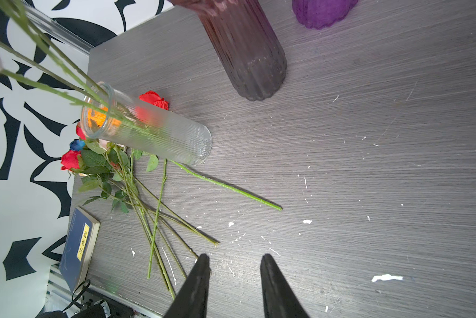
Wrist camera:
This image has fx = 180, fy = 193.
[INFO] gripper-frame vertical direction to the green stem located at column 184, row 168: Down.
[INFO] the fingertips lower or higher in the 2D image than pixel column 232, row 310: Higher.
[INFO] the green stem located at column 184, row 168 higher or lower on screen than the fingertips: Higher.
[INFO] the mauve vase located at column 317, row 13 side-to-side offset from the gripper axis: Right: 13.3 centimeters.
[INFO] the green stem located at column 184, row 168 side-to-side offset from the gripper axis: Left: 10.7 centimeters.
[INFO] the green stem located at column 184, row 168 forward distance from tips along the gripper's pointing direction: 27.7 centimeters.
